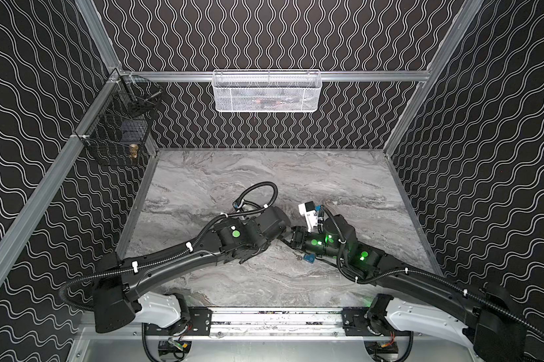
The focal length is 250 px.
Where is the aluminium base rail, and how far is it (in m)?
(226, 323), 0.768 m
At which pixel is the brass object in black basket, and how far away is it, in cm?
(133, 147), 82.8 cm
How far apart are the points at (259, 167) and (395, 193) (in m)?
0.609
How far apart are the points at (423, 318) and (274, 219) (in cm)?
41.6
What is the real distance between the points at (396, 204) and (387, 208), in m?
0.048
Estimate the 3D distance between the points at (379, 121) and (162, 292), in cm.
112.8
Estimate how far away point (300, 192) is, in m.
1.071
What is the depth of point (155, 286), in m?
0.442
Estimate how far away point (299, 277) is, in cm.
84.8
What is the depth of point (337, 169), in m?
1.153
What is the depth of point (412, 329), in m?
0.596
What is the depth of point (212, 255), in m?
0.468
